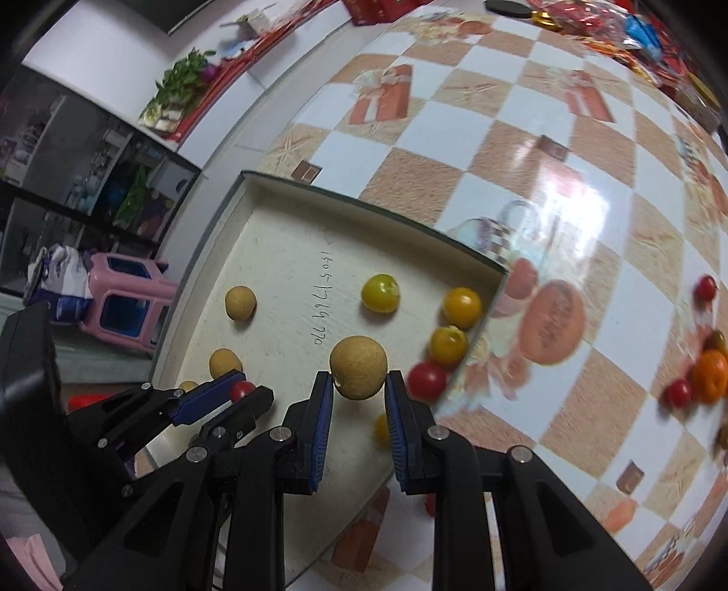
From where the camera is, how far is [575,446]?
115 millimetres

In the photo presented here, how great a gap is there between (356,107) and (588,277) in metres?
0.23

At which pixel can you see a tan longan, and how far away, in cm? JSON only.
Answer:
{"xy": [359, 367], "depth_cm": 11.1}

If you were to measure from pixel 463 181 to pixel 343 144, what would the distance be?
0.11 m

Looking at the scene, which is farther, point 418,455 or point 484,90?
point 484,90

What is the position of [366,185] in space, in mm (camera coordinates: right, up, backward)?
(7, 93, -194)

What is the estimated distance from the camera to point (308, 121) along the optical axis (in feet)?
0.73

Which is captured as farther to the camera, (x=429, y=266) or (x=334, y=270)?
(x=334, y=270)

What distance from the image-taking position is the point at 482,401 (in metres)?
0.14

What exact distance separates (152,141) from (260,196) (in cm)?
124.5

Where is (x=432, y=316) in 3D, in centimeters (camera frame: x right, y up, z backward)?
(4.3, -0.3, -15.8)

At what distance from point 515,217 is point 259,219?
0.646 feet

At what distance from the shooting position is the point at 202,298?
0.726ft

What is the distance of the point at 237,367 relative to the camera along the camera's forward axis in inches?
7.39

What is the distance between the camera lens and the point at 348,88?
0.710 ft

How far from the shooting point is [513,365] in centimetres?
14.1

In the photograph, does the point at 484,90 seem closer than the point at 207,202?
Yes

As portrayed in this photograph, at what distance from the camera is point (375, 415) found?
0.16 m
